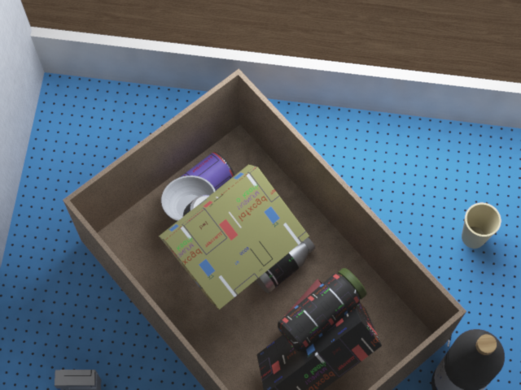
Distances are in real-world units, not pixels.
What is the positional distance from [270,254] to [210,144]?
0.349 meters

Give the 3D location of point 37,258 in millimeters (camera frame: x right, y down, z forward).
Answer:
(-428, 123, 2160)

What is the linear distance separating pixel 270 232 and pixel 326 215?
0.237 m

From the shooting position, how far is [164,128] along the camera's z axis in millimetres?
2018

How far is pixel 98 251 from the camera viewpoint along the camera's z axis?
6.700 ft

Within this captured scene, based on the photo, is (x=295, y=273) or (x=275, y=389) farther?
(x=295, y=273)

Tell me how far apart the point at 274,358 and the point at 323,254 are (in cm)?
26.8

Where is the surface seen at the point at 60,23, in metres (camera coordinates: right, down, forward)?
(-0.606, -0.520, 3.416)

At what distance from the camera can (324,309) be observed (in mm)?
1899

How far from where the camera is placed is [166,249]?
216.4 cm

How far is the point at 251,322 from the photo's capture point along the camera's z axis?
2.111m

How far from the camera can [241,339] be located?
6.890ft

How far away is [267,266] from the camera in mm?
1975

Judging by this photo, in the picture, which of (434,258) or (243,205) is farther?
(434,258)

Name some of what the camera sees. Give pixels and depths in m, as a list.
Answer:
- bottle [470, 362]: 1.822 m

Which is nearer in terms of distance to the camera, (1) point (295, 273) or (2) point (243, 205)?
(2) point (243, 205)

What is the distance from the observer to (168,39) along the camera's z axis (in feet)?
11.146

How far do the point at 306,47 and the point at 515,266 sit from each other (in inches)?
55.41
